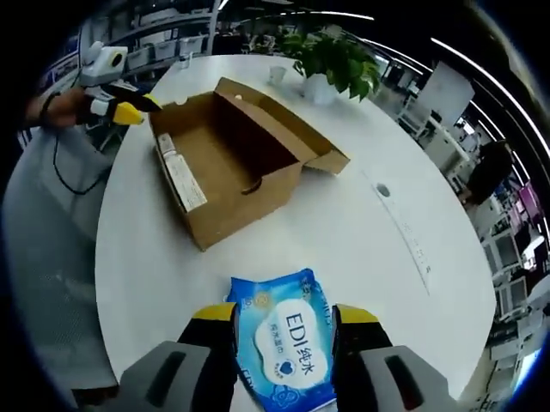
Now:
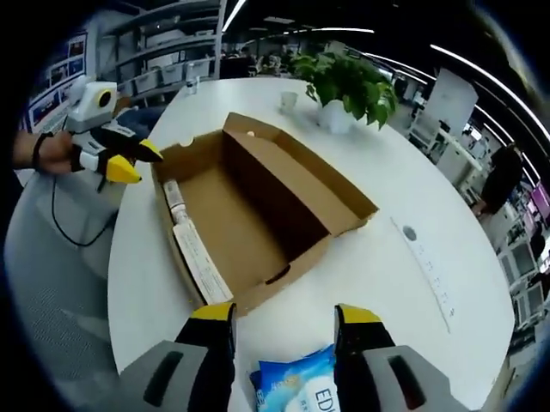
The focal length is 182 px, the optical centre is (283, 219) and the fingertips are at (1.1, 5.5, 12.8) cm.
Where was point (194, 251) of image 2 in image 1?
[182, 176]
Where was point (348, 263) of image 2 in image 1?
[321, 204]
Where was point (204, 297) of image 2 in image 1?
[186, 208]
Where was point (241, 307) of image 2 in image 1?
[214, 232]
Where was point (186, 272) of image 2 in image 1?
[174, 192]
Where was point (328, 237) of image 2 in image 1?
[298, 165]
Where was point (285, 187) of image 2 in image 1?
[265, 130]
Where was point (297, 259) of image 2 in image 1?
[270, 175]
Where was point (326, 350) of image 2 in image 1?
[297, 275]
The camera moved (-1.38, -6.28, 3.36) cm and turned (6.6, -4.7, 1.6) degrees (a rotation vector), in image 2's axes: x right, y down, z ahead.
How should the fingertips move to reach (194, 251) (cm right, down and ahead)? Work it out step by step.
In image 1: (182, 176)
Lens distortion: too large to triangulate
Depth ≈ 18.4 cm
Right of the camera ≈ -9.9 cm
Down from the camera ≈ 3.5 cm
From the fingertips = (right, down, depth) - fingertips = (-9.9, 3.5, 18.4) - (1.1, 5.5, 12.8) = (-11.0, -2.0, 5.6) cm
Between the fingers? no
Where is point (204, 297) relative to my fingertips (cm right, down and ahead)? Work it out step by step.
In image 1: (186, 208)
Lens distortion: too large to triangulate
Depth ≈ 15.4 cm
Right of the camera ≈ -7.6 cm
Down from the camera ≈ 7.6 cm
From the fingertips = (right, down, depth) - fingertips = (-7.6, 7.6, 15.4) - (1.1, 5.5, 12.8) = (-8.7, 2.1, 2.6) cm
Between the fingers? no
